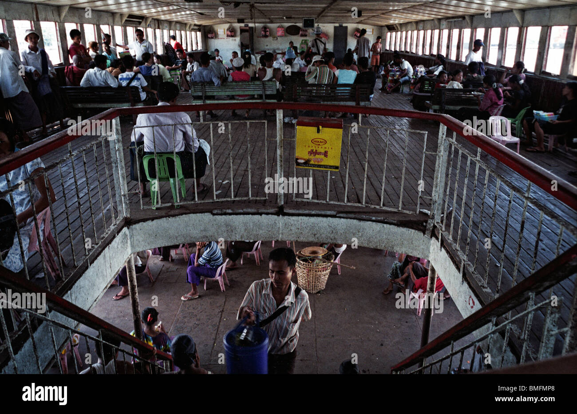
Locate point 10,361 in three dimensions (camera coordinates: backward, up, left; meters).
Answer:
(-2.59, -0.95, 1.70)

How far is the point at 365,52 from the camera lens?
17.2 metres

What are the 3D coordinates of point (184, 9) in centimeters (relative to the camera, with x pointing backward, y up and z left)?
(-1967, 918, 484)

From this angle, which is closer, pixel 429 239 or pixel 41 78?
pixel 429 239

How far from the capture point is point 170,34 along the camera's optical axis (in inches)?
994

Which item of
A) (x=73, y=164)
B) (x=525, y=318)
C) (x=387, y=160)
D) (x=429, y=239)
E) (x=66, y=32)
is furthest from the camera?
(x=66, y=32)

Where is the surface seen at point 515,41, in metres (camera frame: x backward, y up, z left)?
(-14.12, 5.53, -7.59)

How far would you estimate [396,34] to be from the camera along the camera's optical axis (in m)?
31.8

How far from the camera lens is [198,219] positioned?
517 cm

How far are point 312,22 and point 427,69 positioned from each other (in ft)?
19.0

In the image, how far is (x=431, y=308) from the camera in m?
5.35

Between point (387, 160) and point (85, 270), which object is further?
point (387, 160)

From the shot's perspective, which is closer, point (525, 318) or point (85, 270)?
point (525, 318)

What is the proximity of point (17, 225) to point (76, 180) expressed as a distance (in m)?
0.90

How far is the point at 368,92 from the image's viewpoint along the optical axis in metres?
10.1

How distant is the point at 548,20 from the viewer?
12.1 metres

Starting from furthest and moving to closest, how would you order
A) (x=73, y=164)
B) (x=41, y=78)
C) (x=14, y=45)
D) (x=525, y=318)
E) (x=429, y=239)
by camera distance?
(x=14, y=45) > (x=41, y=78) > (x=429, y=239) > (x=73, y=164) > (x=525, y=318)

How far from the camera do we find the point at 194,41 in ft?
104

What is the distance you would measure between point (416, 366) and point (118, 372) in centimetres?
427

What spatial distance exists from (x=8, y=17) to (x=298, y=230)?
10.5 m

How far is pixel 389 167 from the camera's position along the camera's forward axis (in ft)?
22.7

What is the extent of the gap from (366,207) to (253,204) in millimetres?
1411

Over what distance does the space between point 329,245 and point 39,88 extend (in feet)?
23.7
